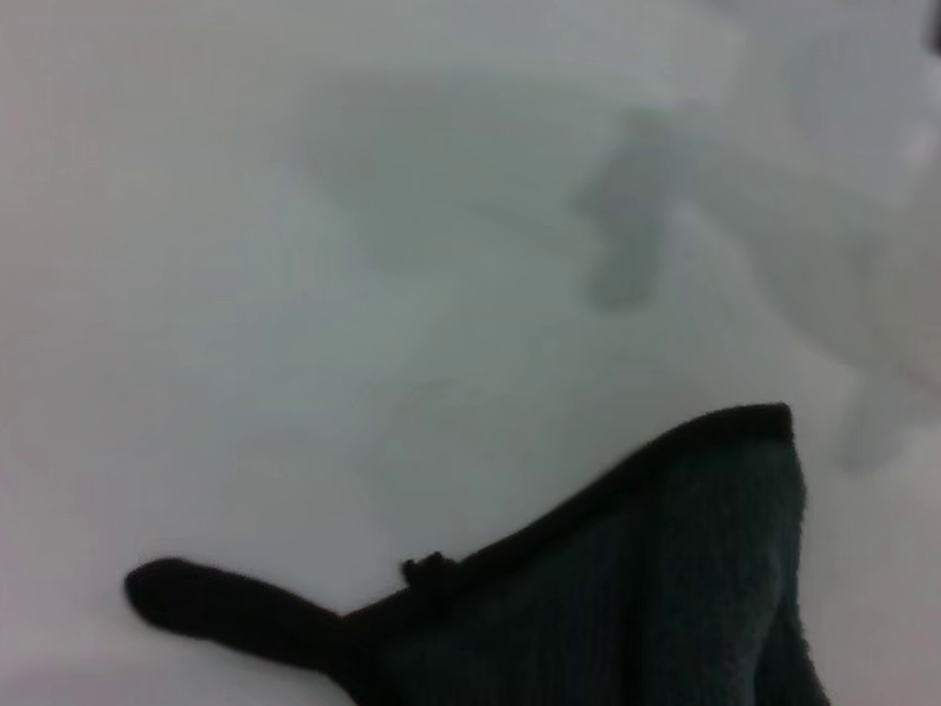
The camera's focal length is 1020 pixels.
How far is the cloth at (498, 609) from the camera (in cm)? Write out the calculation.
Physical span: about 12.3 cm
Endpoints: (223, 645), (797, 572)
Span in pixels = sqrt((797 - 223)^2 + (645 - 572)^2) = 579 px
Depth = focal length * physical span / span in pixels = 1020 * 12.3 / 579 = 21.7 cm
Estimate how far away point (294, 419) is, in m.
0.236
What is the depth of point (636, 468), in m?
0.234
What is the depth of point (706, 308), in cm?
25.8
